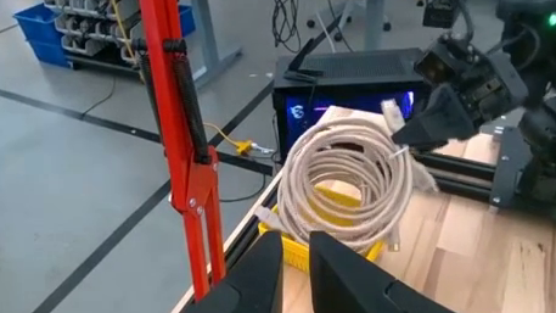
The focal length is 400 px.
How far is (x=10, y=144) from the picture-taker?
8.163ft

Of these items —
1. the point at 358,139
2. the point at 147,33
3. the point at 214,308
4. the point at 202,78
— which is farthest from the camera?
the point at 202,78

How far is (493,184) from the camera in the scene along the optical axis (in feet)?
2.024

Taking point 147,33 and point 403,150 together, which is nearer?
point 147,33

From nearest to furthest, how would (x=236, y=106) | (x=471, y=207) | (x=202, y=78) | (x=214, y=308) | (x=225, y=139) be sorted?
(x=214, y=308) < (x=471, y=207) < (x=225, y=139) < (x=236, y=106) < (x=202, y=78)

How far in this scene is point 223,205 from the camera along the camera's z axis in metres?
1.864

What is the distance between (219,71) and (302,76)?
1796mm

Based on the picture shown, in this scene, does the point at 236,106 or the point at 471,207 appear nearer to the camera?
the point at 471,207

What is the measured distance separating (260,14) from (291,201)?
11.893ft

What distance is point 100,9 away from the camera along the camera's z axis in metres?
2.675

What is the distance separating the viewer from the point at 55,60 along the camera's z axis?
3.357m

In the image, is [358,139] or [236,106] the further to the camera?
[236,106]

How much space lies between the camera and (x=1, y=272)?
5.495 ft

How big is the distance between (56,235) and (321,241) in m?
2.064

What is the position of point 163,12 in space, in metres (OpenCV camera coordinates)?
(-0.063, -0.078, 0.218)

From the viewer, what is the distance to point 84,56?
3.106 m

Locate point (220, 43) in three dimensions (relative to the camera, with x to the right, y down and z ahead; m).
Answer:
(-0.491, -0.956, 3.395)

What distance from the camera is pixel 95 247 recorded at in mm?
1736

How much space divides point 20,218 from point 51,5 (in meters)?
1.802

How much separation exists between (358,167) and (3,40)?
4.651m

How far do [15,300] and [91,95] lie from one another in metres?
1.723

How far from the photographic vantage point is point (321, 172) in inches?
21.06

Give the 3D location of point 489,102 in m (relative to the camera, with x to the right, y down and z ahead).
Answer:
(0.210, -0.053, 0.403)
